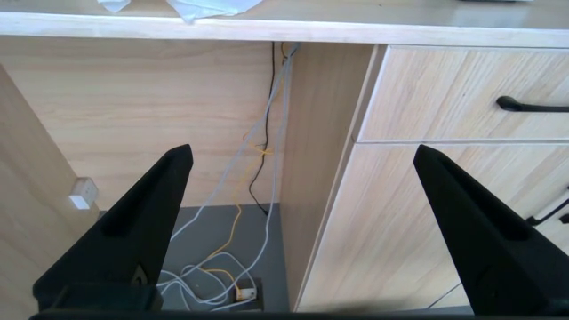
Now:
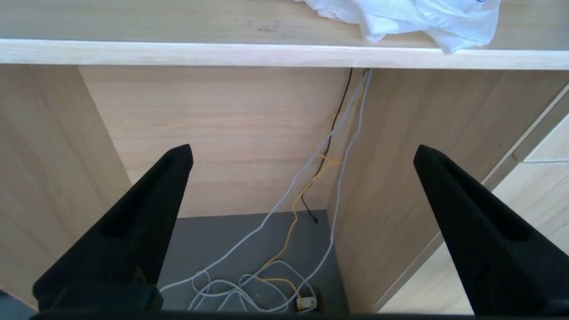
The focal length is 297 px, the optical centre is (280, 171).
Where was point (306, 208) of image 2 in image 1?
[255, 200]
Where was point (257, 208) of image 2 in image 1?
[208, 200]
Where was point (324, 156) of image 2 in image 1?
[262, 149]
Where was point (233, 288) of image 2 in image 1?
[173, 278]
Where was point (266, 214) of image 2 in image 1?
[217, 206]
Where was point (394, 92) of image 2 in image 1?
[301, 80]
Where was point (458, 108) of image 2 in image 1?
[327, 92]
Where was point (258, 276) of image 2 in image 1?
[201, 266]
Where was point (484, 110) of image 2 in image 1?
[337, 92]
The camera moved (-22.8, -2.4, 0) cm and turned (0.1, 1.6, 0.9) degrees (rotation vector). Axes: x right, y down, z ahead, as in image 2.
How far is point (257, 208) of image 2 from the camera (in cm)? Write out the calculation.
In image 1: (208, 200)
Lens distortion: small
Corrected for the turn = (208, 200) rotated by (-0.1, -1.6, -0.9) degrees = (200, 202)
Parallax in x = 200 - 257 = -57 px
Pixels from centre = 200 - 280 = -80 px
Depth = (focal length * move right - pixels from centre * move ahead) / parallax = (297 * (-22.8) - (-80) * 0) / (-57) = (-6771.6 - 0) / (-57) = -6771.6 / (-57) = 118.8 cm
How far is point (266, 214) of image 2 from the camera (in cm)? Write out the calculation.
In image 1: (217, 206)
Lens distortion: small
Corrected for the turn = (217, 206) rotated by (-0.1, -1.6, -0.9) degrees = (209, 208)
Parallax in x = 209 - 266 = -57 px
Pixels from centre = 209 - 280 = -71 px
Depth = (focal length * move right - pixels from centre * move ahead) / parallax = (297 * (-22.8) - (-71) * 0) / (-57) = (-6771.6 - 0) / (-57) = -6771.6 / (-57) = 118.8 cm
